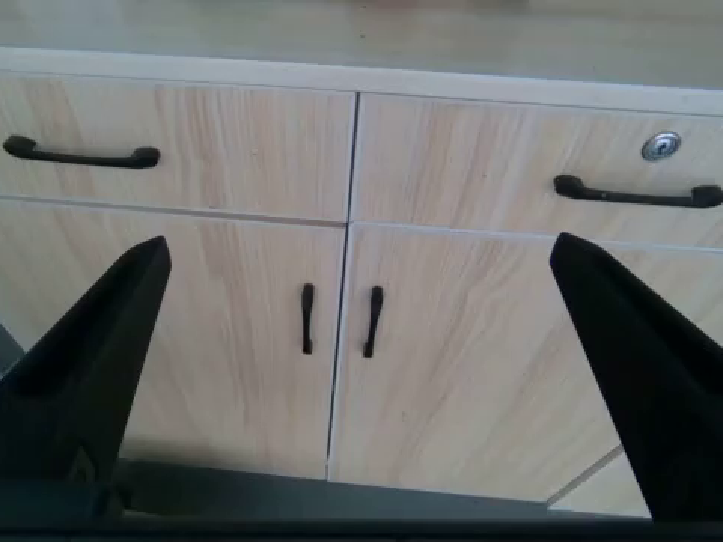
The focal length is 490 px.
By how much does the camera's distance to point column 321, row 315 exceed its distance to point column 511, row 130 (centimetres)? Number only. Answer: 20.7
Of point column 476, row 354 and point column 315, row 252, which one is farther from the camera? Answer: point column 476, row 354
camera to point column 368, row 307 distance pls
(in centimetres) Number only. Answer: 55.9
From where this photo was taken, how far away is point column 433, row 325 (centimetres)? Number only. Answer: 59.3
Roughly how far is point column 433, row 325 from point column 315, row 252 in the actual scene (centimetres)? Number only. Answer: 19.4
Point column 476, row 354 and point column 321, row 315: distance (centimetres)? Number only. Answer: 22.3
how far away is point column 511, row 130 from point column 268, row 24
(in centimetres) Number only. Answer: 19.8
